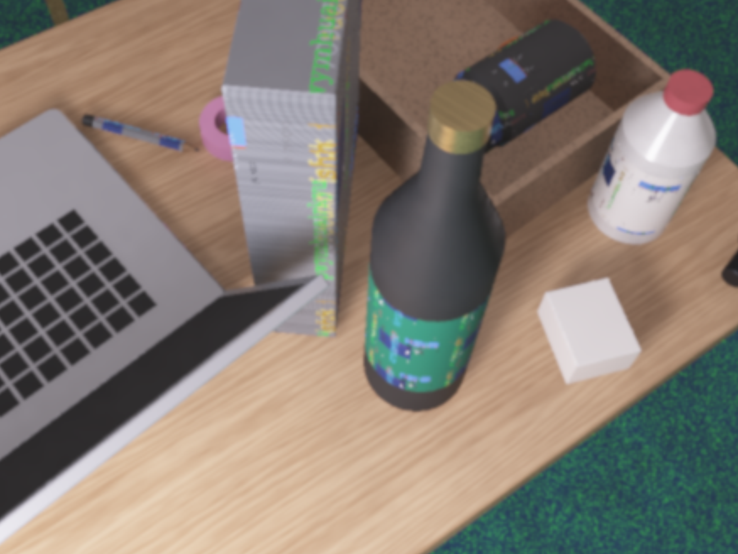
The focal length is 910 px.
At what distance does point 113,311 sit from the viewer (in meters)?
0.677

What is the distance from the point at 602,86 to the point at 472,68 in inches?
6.76

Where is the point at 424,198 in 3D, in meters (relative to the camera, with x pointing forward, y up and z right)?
(0.465, 0.040, 0.029)

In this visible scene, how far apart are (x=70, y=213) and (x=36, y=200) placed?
3.1 cm

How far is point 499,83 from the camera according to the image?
655 mm

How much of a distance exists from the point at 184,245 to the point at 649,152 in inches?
13.88

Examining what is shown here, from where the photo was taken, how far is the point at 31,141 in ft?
2.451

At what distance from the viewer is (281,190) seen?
1.686 feet

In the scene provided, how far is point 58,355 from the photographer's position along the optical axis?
66.0 centimetres

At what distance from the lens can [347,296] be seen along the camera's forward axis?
0.703 meters

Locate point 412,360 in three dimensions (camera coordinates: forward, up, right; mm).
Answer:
(582, -52, 28)

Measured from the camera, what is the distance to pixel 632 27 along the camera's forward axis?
169.5cm

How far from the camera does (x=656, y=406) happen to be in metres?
1.345
